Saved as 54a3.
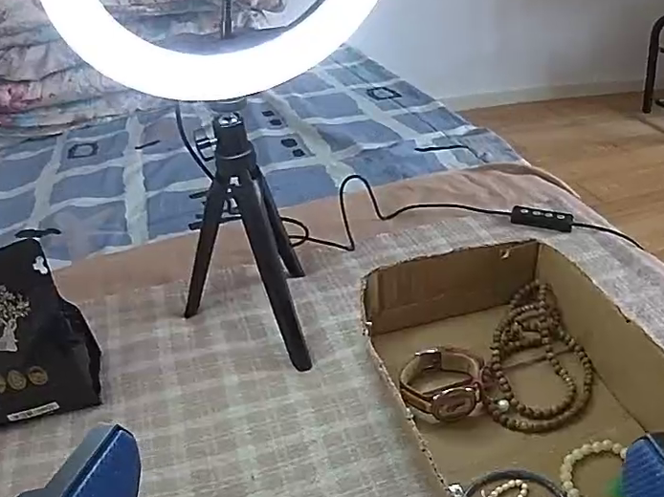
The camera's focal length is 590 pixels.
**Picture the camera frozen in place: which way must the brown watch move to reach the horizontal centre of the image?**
Left.

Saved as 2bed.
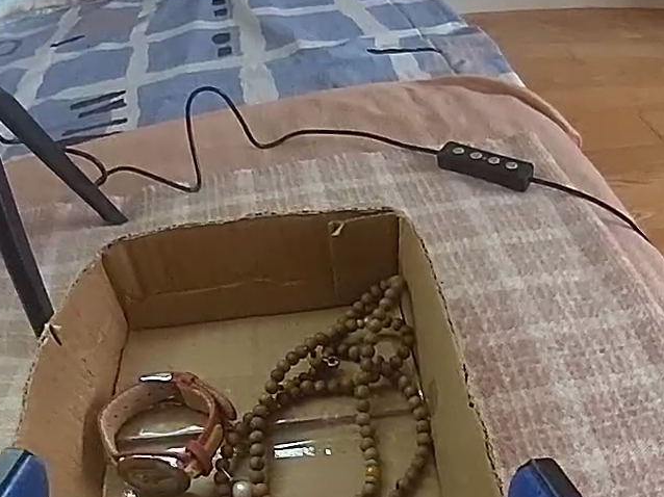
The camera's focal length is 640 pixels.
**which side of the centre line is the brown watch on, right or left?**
Left.

